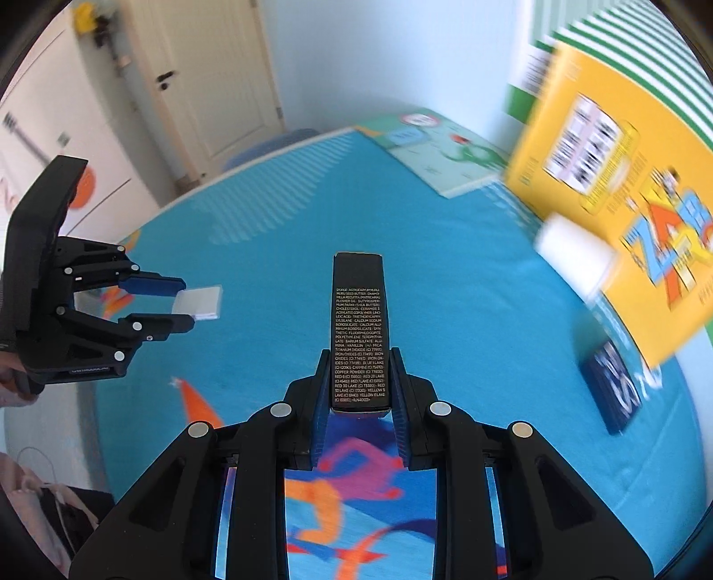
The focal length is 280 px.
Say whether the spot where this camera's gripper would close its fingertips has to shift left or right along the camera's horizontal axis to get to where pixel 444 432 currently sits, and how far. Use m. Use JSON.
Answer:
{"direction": "right", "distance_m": 0.022}

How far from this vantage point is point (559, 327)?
0.219 m

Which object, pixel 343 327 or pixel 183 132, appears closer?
pixel 343 327

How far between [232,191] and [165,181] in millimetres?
1758

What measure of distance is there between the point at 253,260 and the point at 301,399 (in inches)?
9.48

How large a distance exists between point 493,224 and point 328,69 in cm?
92.5

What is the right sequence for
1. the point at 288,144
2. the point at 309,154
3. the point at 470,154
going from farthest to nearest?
the point at 288,144 → the point at 309,154 → the point at 470,154

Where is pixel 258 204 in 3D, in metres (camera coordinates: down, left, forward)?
(-0.118, 0.139, 0.342)

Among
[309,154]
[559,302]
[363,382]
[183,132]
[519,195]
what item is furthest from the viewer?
[183,132]

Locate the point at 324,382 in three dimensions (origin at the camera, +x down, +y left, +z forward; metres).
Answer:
(0.033, 0.013, 0.096)

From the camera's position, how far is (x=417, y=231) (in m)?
0.292

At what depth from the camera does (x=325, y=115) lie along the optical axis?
1.016m

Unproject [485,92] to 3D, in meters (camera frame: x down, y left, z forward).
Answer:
(-0.329, -0.207, 0.329)

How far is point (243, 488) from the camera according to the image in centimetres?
4.5

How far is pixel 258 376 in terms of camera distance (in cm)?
22.1

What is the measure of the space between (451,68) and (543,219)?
0.326 m

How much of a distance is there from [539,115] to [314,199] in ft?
1.037

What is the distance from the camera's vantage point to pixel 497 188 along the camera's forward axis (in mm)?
328

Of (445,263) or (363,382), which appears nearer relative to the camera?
(363,382)

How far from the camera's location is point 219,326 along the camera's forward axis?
24.9 cm

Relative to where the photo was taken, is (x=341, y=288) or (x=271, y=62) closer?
(x=341, y=288)

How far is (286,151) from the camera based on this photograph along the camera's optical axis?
41.3cm

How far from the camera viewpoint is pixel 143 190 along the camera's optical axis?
118.0 cm

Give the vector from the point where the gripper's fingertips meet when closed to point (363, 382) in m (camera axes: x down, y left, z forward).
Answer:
(0.000, 0.000, -0.023)

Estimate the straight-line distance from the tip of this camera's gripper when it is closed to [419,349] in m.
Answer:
0.108

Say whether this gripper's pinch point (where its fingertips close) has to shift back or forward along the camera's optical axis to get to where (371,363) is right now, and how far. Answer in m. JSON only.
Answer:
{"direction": "back", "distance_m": 0.019}

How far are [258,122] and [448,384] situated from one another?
7.121 ft
